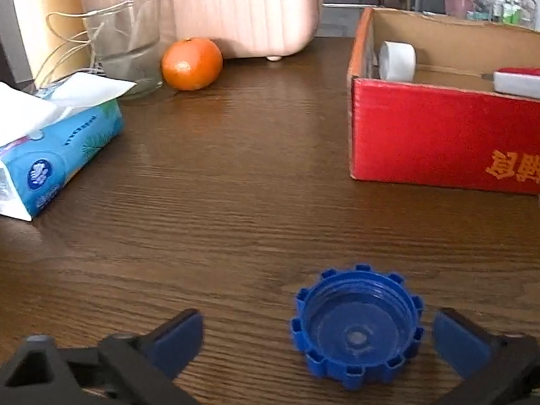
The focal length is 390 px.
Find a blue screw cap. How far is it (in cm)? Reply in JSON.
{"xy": [357, 329], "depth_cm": 16.0}
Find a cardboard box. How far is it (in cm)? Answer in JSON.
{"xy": [441, 129], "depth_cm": 21.5}
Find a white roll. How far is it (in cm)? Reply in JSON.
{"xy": [398, 59], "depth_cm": 33.5}
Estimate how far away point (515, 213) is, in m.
0.225
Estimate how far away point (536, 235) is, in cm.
21.0
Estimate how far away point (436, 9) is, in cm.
253.1
